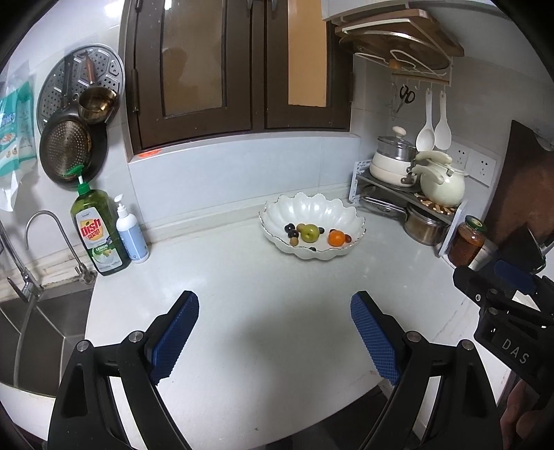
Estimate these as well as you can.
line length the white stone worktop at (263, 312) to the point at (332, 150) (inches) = 22.7
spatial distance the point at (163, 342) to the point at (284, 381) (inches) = 11.2
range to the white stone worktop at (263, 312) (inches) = 15.3
